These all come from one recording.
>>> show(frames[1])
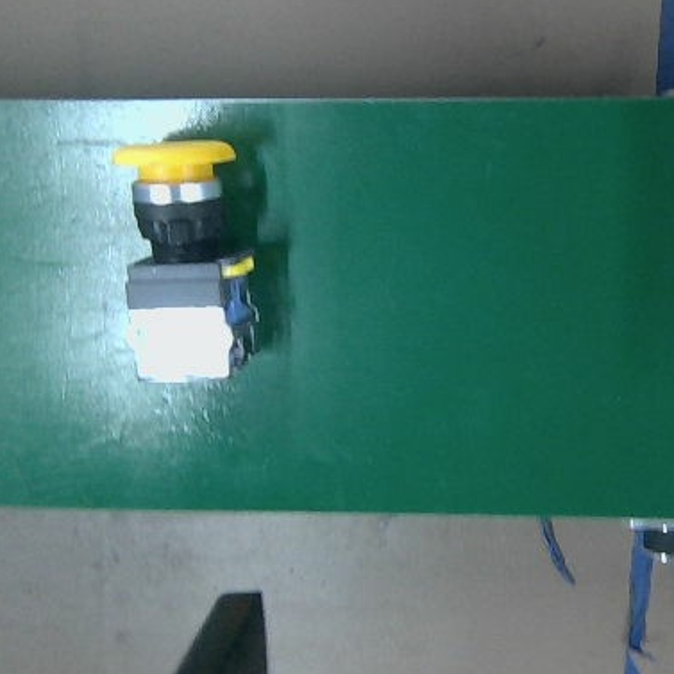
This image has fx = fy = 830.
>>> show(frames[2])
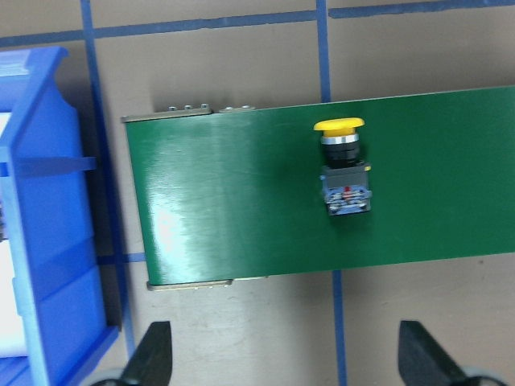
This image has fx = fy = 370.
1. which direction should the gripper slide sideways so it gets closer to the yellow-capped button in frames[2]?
Right
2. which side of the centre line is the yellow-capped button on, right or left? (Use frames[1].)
Left
